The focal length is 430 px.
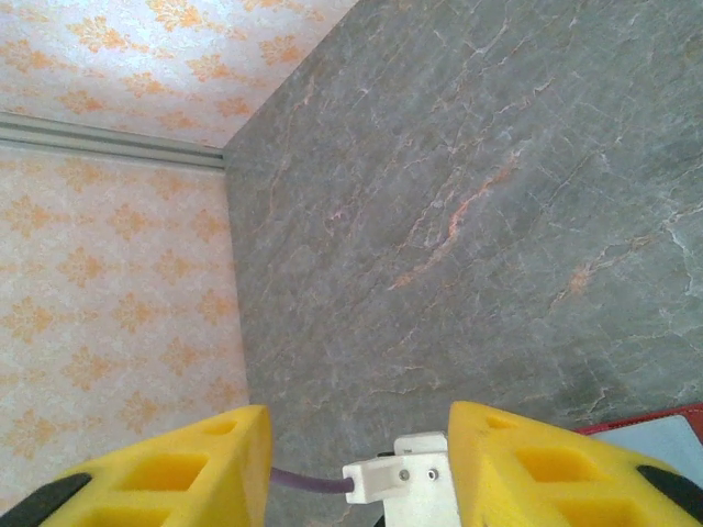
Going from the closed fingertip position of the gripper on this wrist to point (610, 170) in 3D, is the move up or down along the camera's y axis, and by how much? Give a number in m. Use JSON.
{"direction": "up", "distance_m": 0.093}

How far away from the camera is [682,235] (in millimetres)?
245

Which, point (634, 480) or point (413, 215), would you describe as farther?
point (413, 215)

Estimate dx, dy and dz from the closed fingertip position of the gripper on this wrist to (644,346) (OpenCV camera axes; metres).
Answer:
(0.176, 0.018, 0.167)

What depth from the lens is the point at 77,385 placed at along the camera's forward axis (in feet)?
1.88

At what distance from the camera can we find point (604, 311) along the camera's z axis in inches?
10.92

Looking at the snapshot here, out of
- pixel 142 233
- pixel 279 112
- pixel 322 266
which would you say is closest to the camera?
pixel 322 266

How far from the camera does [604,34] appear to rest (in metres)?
0.28

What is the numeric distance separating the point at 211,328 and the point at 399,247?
0.41 meters

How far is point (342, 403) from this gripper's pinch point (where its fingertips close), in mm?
421

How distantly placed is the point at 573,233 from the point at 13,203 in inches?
26.63

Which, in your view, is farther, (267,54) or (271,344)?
(271,344)

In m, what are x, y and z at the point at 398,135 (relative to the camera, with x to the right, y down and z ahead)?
(0.041, -0.122, 0.421)

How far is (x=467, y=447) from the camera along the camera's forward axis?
78 mm

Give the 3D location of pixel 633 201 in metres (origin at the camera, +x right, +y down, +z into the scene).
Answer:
(0.172, -0.036, 0.264)

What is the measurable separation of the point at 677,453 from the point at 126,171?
0.74 metres

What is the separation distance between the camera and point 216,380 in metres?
0.69

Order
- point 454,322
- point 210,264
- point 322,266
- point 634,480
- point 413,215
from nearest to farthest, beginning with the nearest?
point 634,480 < point 454,322 < point 413,215 < point 322,266 < point 210,264

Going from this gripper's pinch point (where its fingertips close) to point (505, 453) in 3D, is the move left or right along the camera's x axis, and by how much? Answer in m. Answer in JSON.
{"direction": "right", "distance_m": 0.023}

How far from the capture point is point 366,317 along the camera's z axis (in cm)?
45.9

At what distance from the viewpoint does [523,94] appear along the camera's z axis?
1.048 ft

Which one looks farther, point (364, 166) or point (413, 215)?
point (364, 166)

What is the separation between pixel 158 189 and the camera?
0.70 metres

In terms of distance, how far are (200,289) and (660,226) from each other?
24.94 inches

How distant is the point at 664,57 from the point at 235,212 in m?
0.60

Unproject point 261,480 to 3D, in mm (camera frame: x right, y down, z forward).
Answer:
(-19, 44, 86)

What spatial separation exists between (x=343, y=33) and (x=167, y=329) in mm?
491
